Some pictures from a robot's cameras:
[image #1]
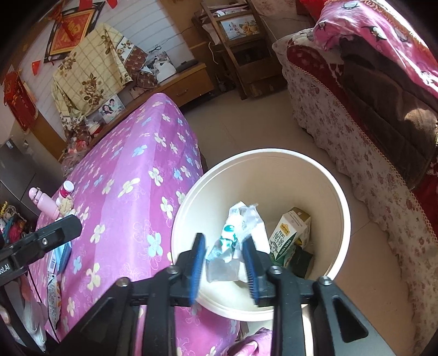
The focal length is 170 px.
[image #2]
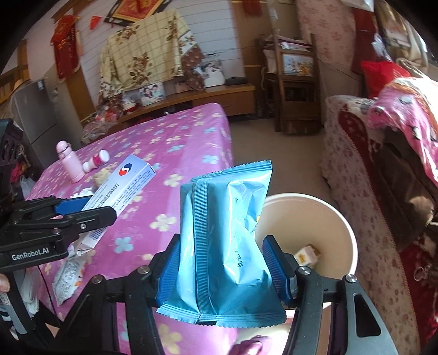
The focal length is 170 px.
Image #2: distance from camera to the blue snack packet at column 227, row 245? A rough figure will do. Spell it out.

Ninety millimetres

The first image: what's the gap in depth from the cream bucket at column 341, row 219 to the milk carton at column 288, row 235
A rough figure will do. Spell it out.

One hundred thirty-nine millimetres

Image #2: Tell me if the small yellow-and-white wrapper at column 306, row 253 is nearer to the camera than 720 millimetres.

Yep

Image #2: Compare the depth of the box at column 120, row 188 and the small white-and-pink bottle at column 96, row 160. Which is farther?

The small white-and-pink bottle

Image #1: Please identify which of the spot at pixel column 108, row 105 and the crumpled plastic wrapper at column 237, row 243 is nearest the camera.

The crumpled plastic wrapper at column 237, row 243

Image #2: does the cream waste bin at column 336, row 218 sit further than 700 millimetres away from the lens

Nope

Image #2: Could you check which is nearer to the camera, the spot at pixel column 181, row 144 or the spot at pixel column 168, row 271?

The spot at pixel column 168, row 271

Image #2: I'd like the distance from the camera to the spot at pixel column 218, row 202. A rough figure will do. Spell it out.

One hundred five millimetres

